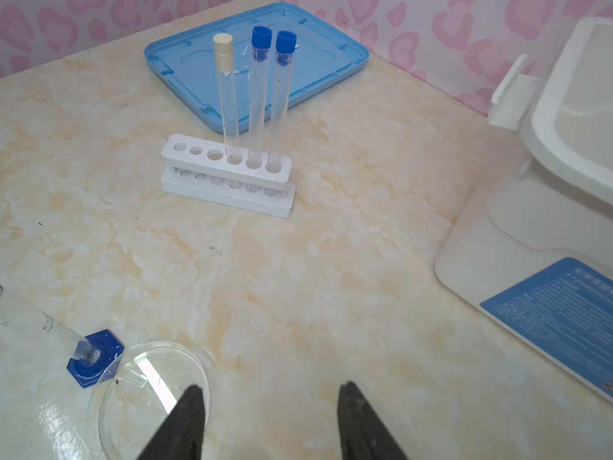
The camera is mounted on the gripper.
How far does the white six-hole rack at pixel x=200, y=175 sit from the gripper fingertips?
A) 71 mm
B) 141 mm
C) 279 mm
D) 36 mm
C)
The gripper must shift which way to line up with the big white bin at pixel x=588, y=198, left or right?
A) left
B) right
B)
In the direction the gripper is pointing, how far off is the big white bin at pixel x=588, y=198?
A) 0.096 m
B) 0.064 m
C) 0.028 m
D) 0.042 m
A)
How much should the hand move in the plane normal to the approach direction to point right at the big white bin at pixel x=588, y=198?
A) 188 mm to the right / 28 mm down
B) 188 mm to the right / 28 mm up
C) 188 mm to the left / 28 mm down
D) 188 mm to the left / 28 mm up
B)
